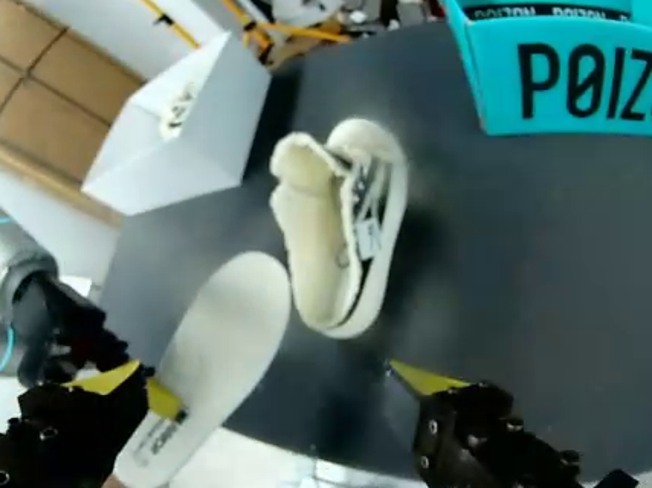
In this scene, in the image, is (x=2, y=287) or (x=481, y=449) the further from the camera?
(x=2, y=287)

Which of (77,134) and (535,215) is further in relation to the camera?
(77,134)

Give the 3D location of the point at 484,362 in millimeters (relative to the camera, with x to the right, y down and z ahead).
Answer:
(149, 103, 257)

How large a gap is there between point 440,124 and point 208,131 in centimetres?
33.6

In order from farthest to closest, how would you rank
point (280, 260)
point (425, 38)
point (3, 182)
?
1. point (3, 182)
2. point (425, 38)
3. point (280, 260)

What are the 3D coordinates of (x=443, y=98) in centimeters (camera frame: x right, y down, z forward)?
(16.9, -19.8, 39.6)

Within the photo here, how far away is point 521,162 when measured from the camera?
0.312m

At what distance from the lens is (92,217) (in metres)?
1.261

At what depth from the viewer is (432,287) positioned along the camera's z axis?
310 millimetres

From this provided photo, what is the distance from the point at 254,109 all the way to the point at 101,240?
1248mm

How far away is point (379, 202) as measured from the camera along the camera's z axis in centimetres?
32.7

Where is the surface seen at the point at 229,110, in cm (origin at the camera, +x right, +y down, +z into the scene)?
(-15.6, -23.0, 50.1)

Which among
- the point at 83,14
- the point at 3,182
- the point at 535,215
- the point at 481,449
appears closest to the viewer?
the point at 481,449

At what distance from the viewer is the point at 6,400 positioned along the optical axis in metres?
0.774

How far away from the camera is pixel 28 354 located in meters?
0.179

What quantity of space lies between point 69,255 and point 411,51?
155.8 centimetres

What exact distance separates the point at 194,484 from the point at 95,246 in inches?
48.70

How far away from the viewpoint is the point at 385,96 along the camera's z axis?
446 mm

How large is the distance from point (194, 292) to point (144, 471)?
0.302 metres

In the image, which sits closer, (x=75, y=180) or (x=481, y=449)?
(x=481, y=449)

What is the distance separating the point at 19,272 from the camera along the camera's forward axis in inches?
7.91

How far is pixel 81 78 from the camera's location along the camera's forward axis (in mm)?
1079

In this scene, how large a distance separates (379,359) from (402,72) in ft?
1.361
